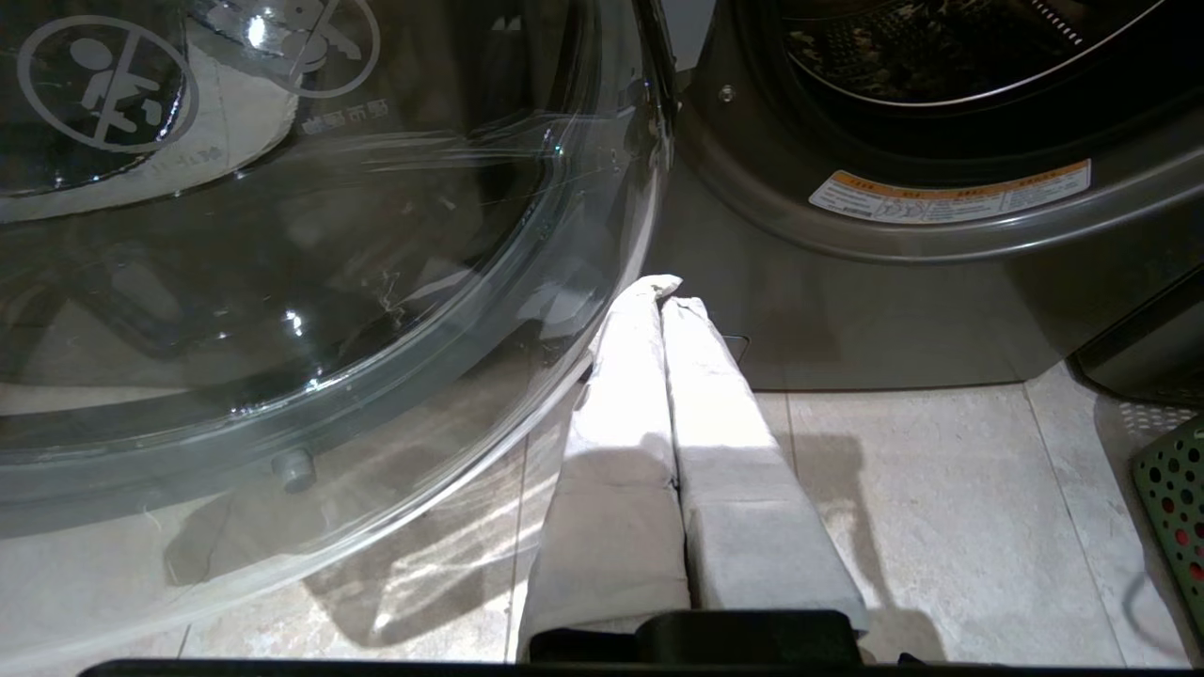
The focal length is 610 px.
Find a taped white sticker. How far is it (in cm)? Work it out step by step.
Location: (871, 200)
Endpoints: (809, 201), (1086, 188)
Size in the image = sqrt((1086 - 809)**2 + (201 - 188)**2) = 277 px
True size ~ 24.5 cm
Depth = focal length * true size / size in the image = 610 * 24.5 / 277 = 54.0 cm
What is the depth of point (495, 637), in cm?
64.7
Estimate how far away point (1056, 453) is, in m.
0.77
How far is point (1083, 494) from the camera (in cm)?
74.6
